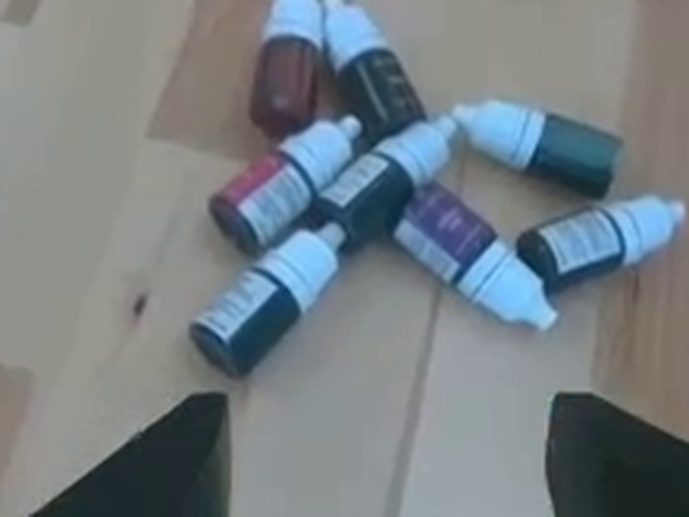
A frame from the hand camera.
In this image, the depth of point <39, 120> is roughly 28.2 cm.
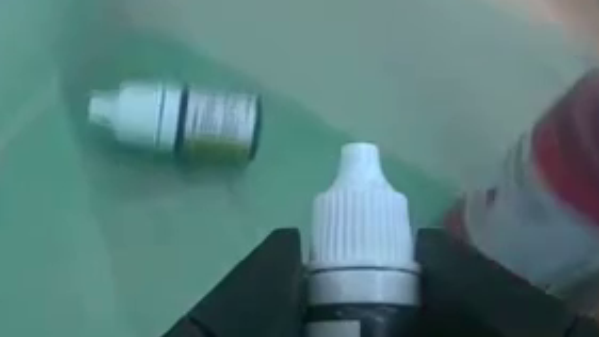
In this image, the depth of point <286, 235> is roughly 10.4 cm.
